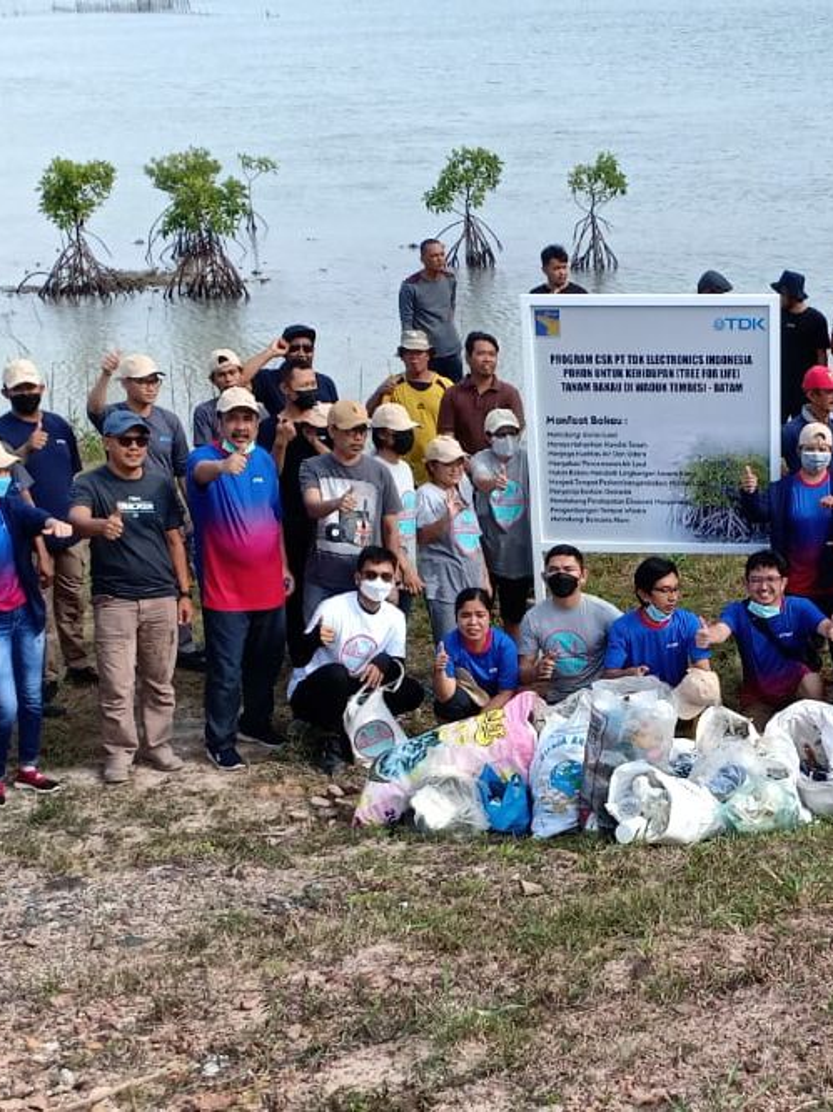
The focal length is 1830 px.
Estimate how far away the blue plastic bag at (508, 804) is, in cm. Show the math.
Opposite edges: (496, 763), (497, 835)
True size ≈ 30.8 cm
Apparent size = √((497 - 496)² + (835 - 763)²) = 72 px
Depth = focal length · true size / apparent size = 1830 · 30.8 / 72 = 782.8 cm
